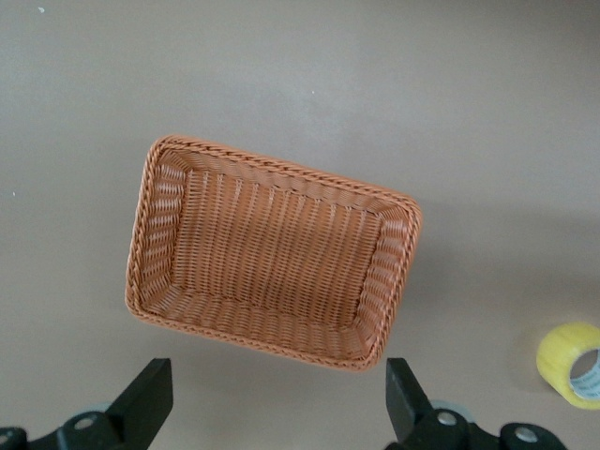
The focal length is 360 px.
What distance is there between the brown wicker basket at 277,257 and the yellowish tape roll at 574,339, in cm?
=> 43.1 cm.
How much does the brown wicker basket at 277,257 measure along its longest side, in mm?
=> 343 mm.
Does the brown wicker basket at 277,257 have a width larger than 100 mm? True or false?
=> True.
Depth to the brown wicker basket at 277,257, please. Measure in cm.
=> 51.2 cm.
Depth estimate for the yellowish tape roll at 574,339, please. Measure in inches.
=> 19.9 in.
